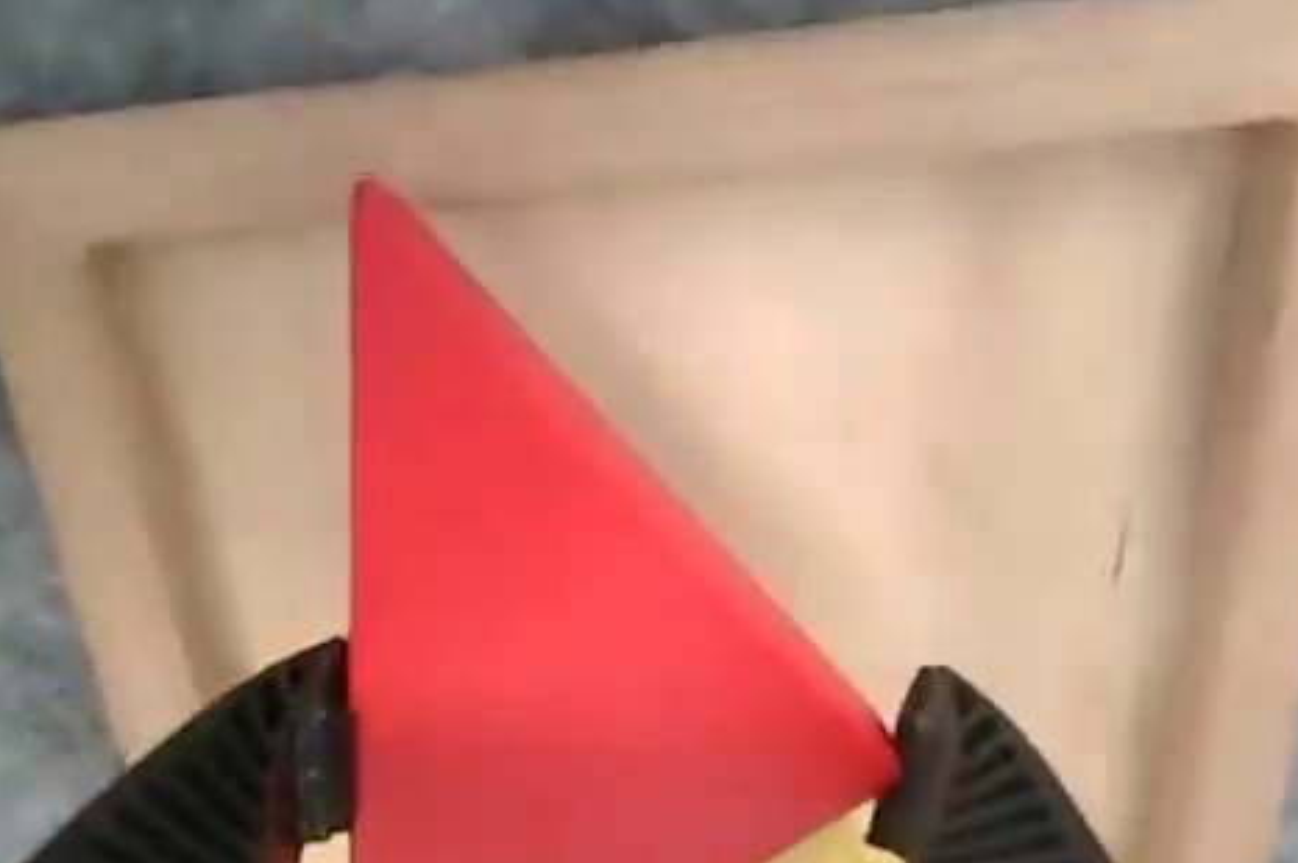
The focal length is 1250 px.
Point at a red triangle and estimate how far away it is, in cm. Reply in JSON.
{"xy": [538, 794], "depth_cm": 11.7}
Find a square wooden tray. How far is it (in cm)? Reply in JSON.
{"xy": [20, 379], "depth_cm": 11.7}
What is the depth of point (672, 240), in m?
0.116
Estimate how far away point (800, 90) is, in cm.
10.7
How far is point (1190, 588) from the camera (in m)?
0.128
